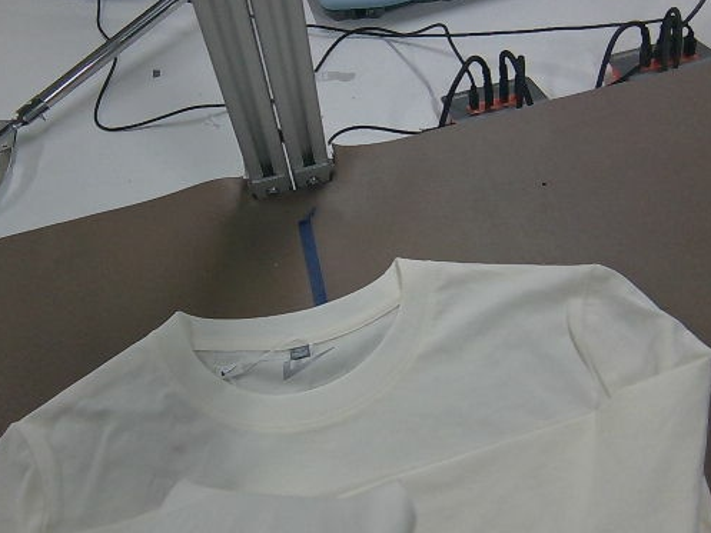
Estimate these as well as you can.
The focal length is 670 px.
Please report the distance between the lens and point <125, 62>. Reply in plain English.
Point <125, 62> appears at a camera distance of 0.780 meters.

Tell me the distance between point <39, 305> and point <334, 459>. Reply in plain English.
The vector from point <39, 305> to point <334, 459> has a length of 0.257 meters.

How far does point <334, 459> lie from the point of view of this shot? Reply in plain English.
From the viewpoint of this photo, point <334, 459> is 0.418 meters away.

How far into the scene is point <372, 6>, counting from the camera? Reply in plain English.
From the viewpoint of this photo, point <372, 6> is 0.753 meters away.

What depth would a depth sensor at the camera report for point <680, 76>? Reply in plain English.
Relative to the camera, point <680, 76> sits at a depth of 0.555 meters.

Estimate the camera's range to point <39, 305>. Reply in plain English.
The distance from the camera to point <39, 305> is 0.496 meters.

